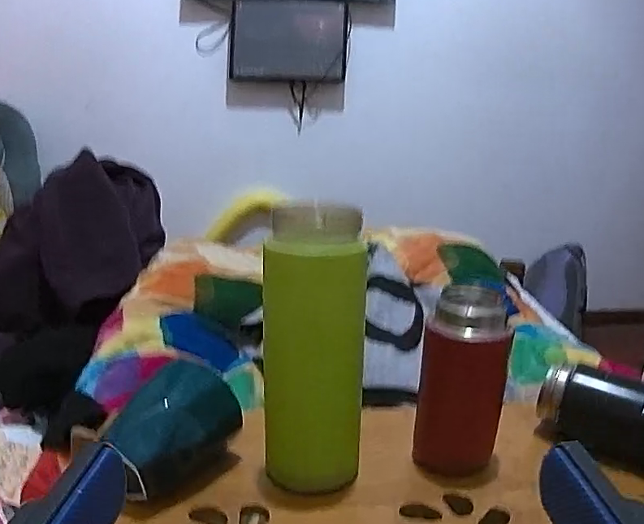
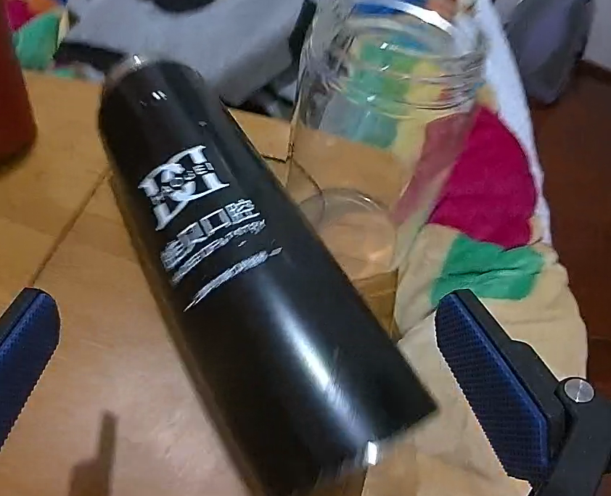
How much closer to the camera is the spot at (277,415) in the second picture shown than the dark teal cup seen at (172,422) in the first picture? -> 16.6cm
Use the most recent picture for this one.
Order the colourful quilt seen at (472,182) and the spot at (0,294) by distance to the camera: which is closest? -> the spot at (0,294)
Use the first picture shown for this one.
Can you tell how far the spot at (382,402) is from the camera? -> 50.6cm
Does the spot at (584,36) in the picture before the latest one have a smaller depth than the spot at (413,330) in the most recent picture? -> no
